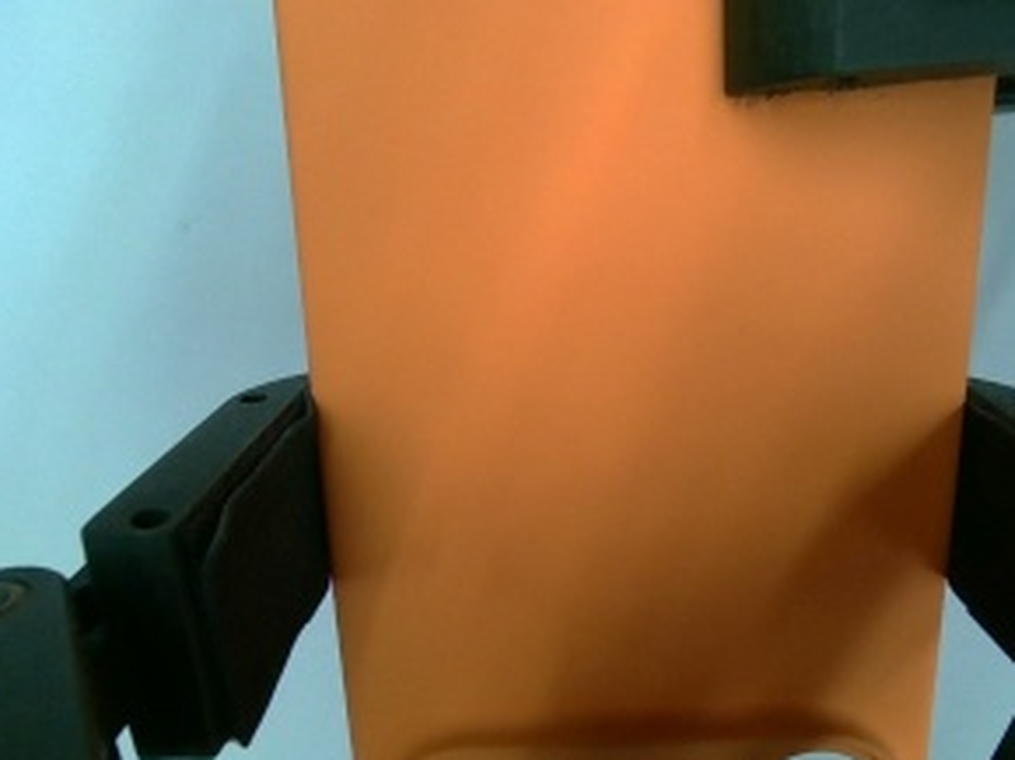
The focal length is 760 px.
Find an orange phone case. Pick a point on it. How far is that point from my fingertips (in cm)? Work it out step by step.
Where the fingertips would meet: pixel (652, 434), depth ≈ 11.2 cm
Orange phone case: pixel (638, 271), depth ≈ 7.9 cm
Forward = object depth - fingertip depth = 7.9 - 11.2 = -3.3 cm
Right of the fingertips ≈ -0.4 cm
Down from the fingertips ≈ -1.8 cm
Total distance = sqrt(forward^2 + right^2 + down^2) = sqrt((-3.3)^2 + (-0.4)^2 + (-1.8)^2) = 3.8 cm
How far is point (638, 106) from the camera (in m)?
0.08
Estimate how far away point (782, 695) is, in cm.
9.2
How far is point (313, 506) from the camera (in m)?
0.09
